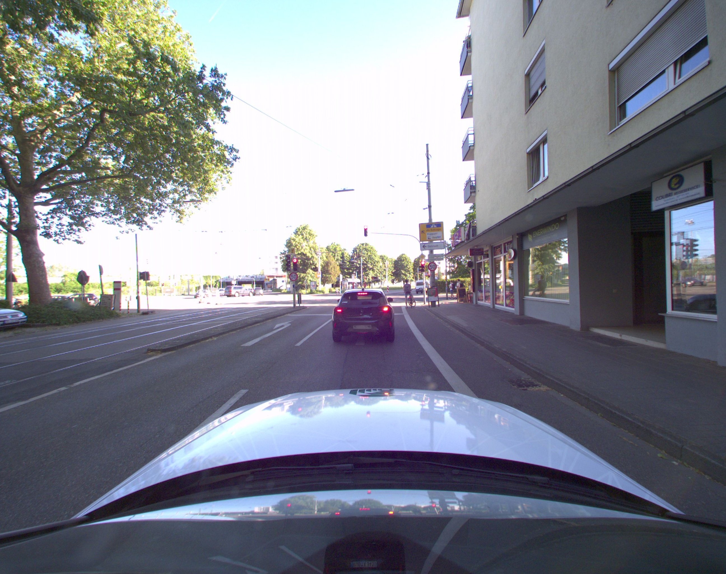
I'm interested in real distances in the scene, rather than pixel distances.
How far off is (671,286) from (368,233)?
680 inches

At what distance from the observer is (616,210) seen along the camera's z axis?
6.93 metres

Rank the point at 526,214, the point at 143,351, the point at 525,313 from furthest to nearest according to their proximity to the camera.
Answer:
the point at 525,313 > the point at 526,214 > the point at 143,351

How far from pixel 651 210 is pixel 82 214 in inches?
1034

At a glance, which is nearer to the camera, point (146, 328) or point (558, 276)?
point (558, 276)

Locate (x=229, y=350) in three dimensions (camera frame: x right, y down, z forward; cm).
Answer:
(-331, 153, 649)

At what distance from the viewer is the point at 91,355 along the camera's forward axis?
6.24 metres

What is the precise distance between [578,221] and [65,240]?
2759 centimetres

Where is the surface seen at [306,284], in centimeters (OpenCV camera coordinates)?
(-1360, -15, 5974)

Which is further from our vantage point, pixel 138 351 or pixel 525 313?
pixel 525 313

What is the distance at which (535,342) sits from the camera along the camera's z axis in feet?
20.0

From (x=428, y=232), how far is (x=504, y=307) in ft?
23.6

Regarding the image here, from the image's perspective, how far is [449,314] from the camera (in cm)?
1209

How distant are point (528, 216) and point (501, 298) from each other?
18.8 ft

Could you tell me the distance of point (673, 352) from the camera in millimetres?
4698

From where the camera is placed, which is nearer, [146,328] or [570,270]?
[570,270]

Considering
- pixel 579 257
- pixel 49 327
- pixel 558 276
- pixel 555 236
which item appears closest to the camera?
pixel 579 257

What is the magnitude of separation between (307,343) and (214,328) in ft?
13.5

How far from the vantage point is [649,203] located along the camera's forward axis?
16.3 feet

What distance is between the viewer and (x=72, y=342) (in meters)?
8.05

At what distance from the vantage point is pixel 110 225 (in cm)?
2313

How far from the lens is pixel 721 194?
392 cm

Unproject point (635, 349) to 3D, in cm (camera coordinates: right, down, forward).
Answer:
(502, 118, 511)
